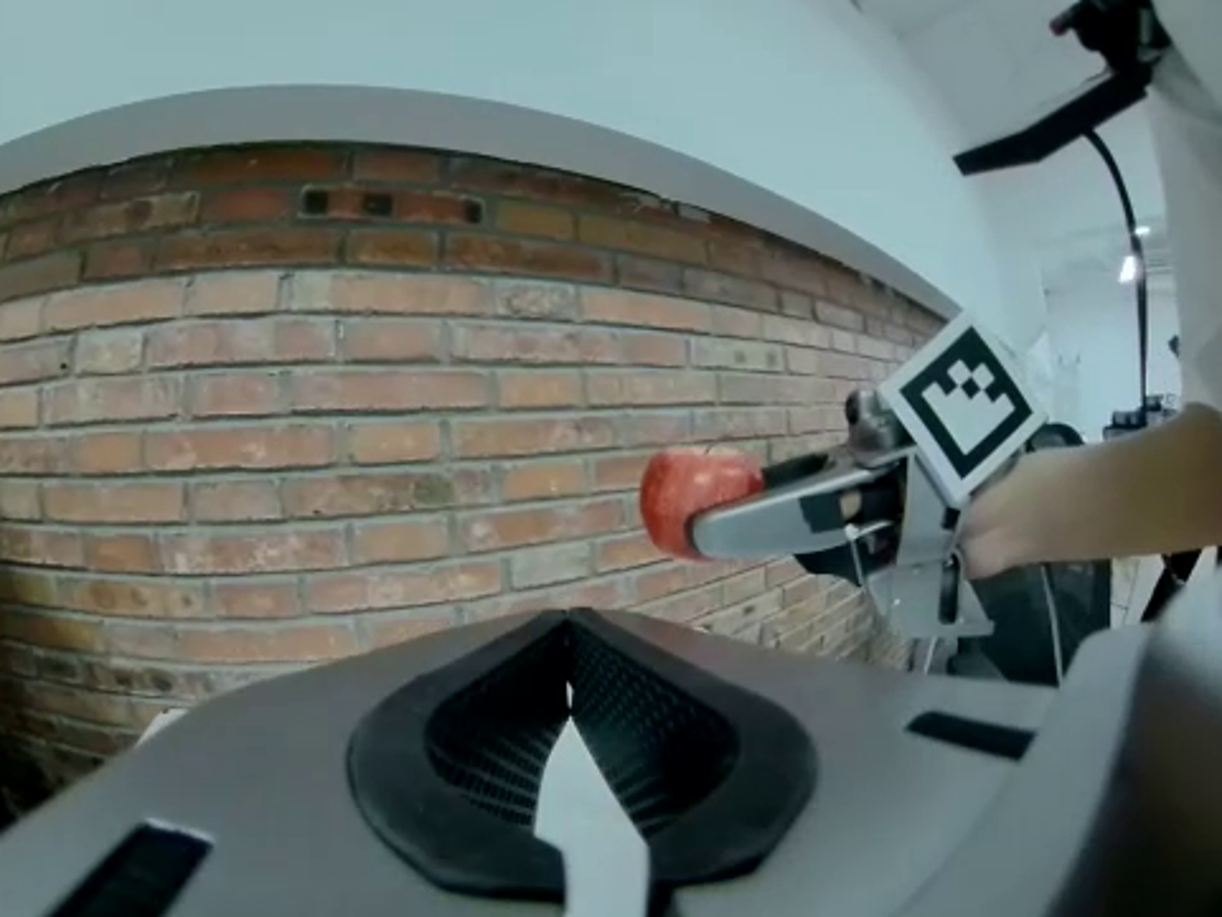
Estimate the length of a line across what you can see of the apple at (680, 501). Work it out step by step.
Actual span ≈ 6.6 cm
Endpoints: (651, 536), (725, 452)
Apparent span = √((725 − 651)² + (536 − 452)²) = 112 px
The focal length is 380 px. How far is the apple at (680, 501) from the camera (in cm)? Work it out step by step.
Depth = focal length × actual span / apparent span = 380 × 6.6 / 112 = 22.4 cm
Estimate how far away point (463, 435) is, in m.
0.447
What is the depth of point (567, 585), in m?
0.502
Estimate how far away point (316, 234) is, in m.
0.370
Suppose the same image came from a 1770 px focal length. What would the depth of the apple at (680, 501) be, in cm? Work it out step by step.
Depth = focal length × actual span / apparent span = 1770 × 6.6 / 112 = 104.3 cm
